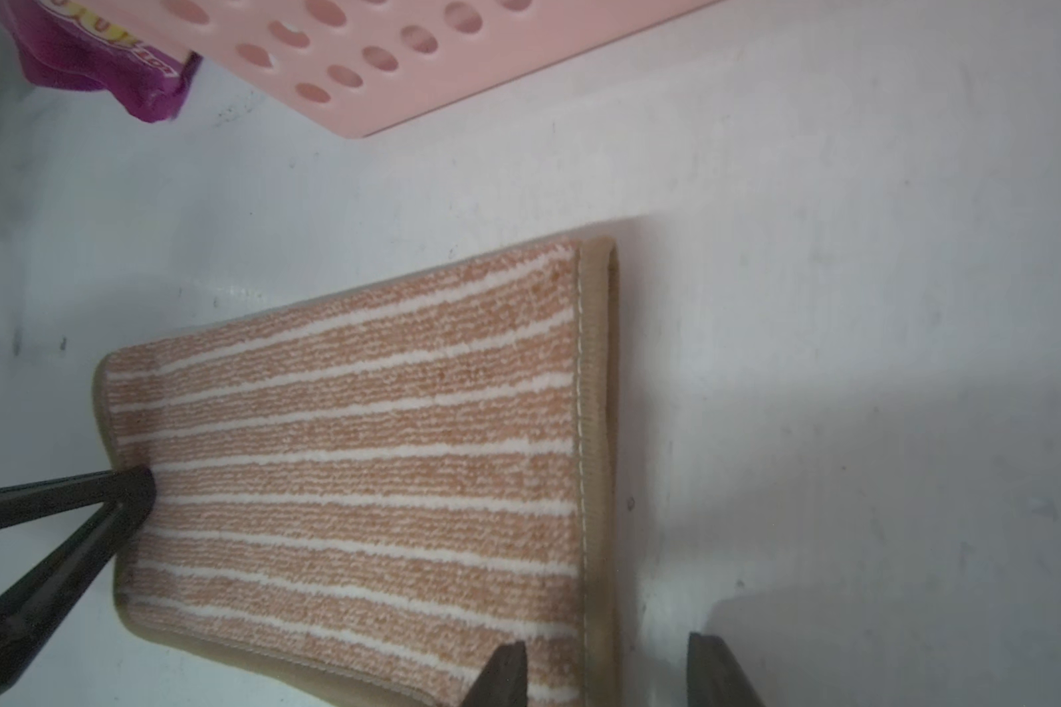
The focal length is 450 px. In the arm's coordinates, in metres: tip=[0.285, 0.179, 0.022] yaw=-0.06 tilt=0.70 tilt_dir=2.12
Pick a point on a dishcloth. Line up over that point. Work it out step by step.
Dishcloth: pixel (371, 439)
Going straight down, the gripper lands at: (589, 642)
Offset right in the picture ≈ -0.072 m
Offset up in the picture ≈ 0.042 m
Picture right, in the arm's axes = (cos(yaw), sin(yaw)) = (cos(-0.06), sin(-0.06)) = (0.998, -0.060)
Picture up, in the arm's axes = (-sin(yaw), cos(yaw)) = (0.060, 0.998)
Move = offset right × picture right + offset up × picture up = -0.072 × (0.998, -0.060) + 0.042 × (0.060, 0.998) = (-0.069, 0.046) m
New position = tip + move = (0.285, 0.179) + (-0.069, 0.046) = (0.216, 0.225) m
Length of the move = √((-0.069)² + 0.046²) = 0.083 m
Already lined up (within 0.02 m)? 0.083 ≥ 0.02, so no
